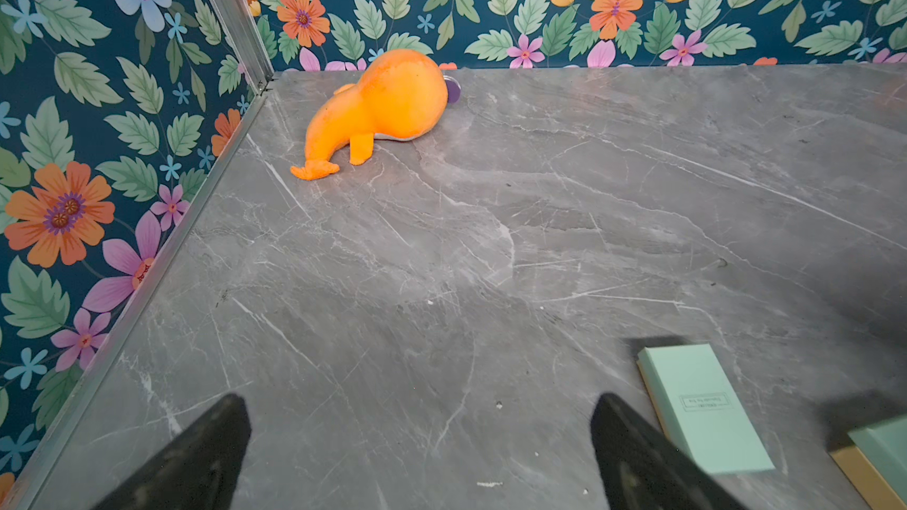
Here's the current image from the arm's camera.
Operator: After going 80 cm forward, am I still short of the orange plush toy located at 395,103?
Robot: no
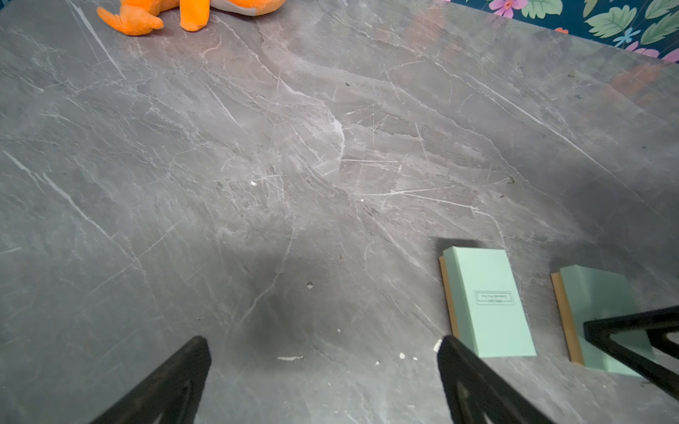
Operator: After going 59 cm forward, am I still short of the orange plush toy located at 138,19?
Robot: no
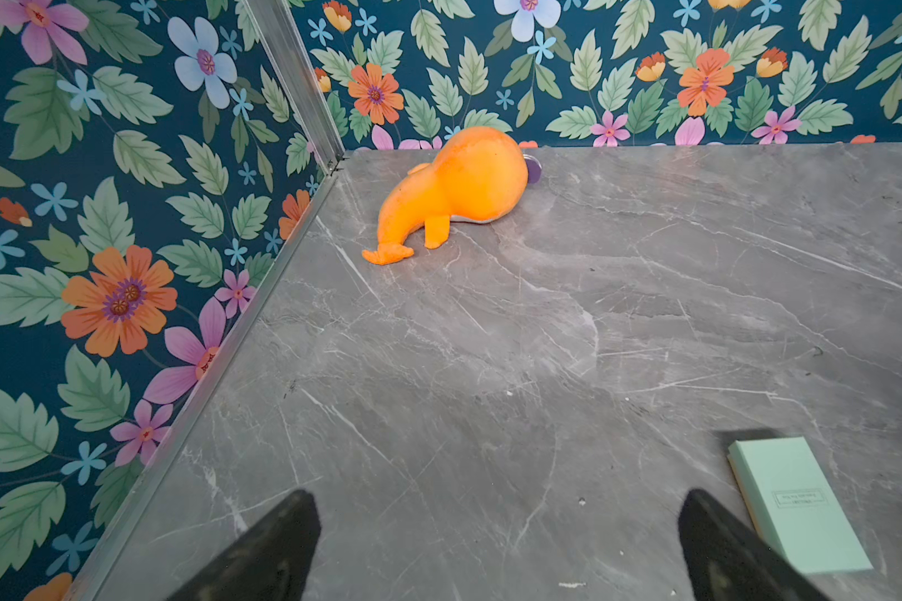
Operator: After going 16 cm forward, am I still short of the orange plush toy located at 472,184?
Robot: yes
